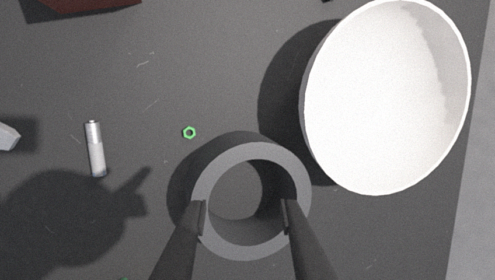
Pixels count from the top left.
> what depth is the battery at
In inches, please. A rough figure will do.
9
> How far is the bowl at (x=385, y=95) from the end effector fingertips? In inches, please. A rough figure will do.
10
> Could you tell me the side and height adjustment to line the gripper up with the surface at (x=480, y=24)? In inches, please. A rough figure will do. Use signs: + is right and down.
[+10, -1]
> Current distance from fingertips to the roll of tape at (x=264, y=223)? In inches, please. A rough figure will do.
7
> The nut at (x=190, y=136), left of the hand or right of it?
left
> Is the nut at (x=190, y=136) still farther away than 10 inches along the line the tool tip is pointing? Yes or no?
No.
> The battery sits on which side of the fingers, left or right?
left
